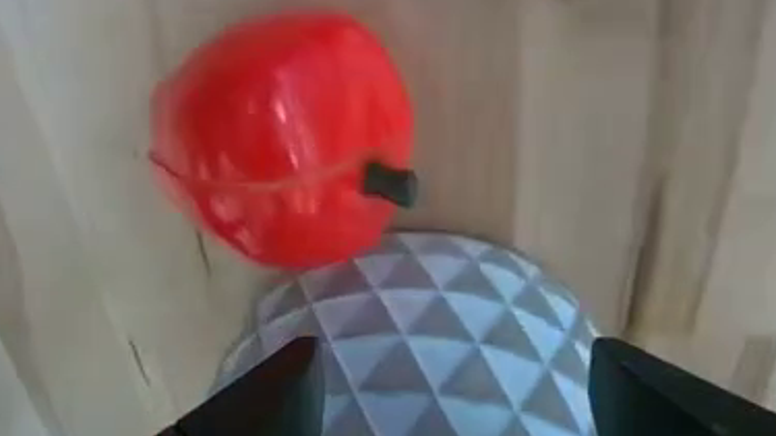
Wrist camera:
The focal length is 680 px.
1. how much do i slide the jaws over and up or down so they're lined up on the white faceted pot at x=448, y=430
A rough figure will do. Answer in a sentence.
0 centimeters to the left and 2 centimeters down should do it.
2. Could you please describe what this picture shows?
A shiny red, rounded object with a short dark stem-like piece lies on a pale wooden surface beside a silvery-grey object with a faceted, diamond-like pattern, with two dark gripper fingers at the bottom edge.
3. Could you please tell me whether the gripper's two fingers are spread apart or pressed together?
The gripper's two fingers are spread apart.
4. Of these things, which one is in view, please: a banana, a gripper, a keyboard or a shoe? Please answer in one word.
Gripper
